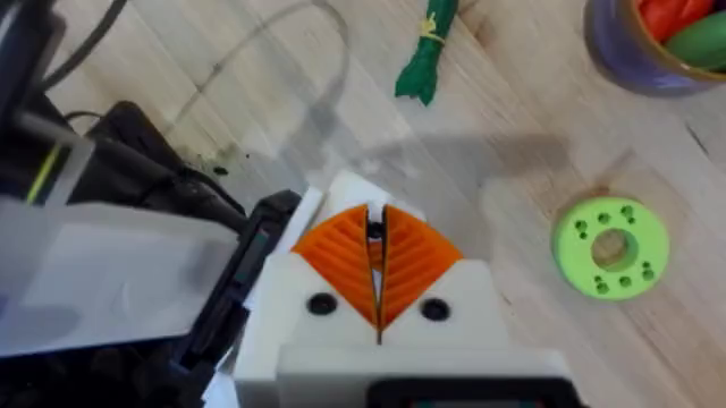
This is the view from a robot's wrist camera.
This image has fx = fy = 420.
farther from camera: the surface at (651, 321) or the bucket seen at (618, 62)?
The surface at (651, 321)
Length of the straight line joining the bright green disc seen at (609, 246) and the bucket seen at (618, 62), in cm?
15.7 cm
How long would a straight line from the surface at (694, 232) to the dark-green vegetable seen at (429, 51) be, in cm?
27.9 cm
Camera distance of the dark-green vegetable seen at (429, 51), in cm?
35.0 cm
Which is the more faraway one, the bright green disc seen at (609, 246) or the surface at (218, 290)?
The bright green disc seen at (609, 246)
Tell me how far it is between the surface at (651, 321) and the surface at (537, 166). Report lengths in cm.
17.5 cm
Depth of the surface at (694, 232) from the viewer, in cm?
36.0 cm
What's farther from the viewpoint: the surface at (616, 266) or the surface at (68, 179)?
The surface at (616, 266)
